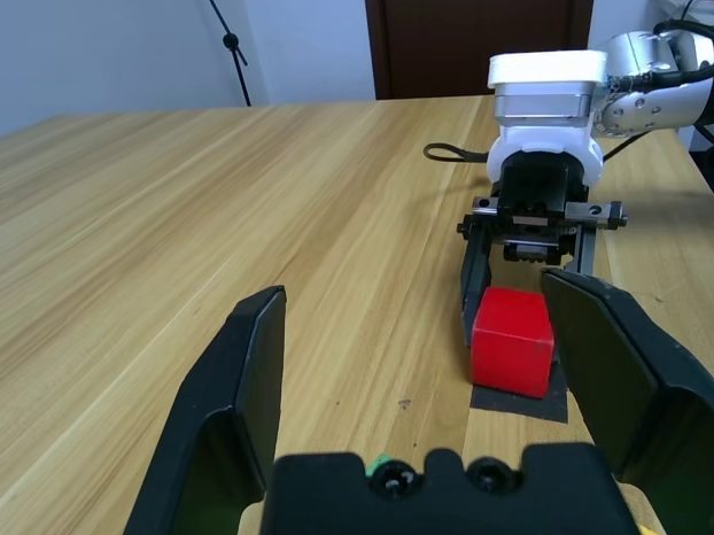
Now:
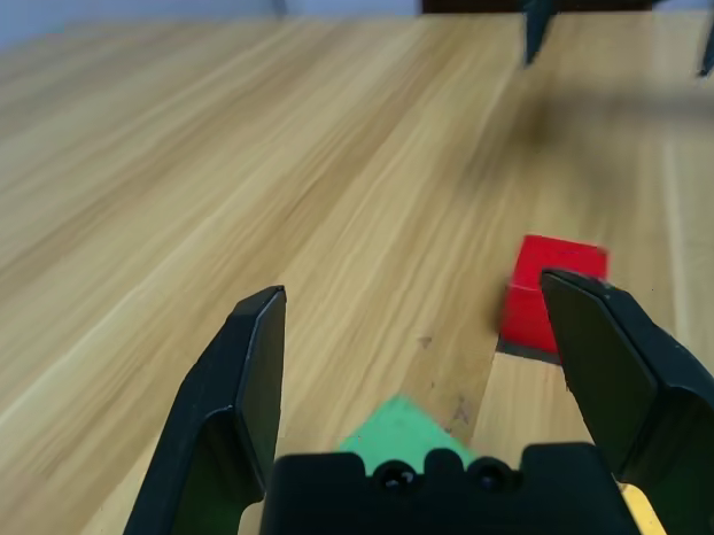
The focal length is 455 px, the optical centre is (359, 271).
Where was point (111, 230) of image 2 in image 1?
[93, 315]
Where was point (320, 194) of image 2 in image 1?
[296, 270]
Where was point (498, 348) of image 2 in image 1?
[472, 404]
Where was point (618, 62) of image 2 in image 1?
hidden
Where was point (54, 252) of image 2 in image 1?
[35, 340]
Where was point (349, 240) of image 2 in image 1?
[326, 312]
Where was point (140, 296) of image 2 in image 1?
[126, 379]
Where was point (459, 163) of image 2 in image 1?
[421, 235]
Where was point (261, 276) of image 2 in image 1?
hidden
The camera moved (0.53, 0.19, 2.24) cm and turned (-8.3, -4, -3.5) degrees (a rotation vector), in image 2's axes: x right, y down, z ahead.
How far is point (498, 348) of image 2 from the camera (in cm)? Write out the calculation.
Same point in image 1: (472, 404)
Lens distortion: small
With the camera's turn undone = (472, 404) rotated by (8.3, 4, 3.5) degrees = (496, 344)
Disparity in y = 344 - 348 = -4 px, too small to triangulate
Depth ~ 22.7 cm
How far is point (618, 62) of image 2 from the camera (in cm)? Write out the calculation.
Same point in image 1: hidden, so can't triangulate
Depth ~ 46.1 cm
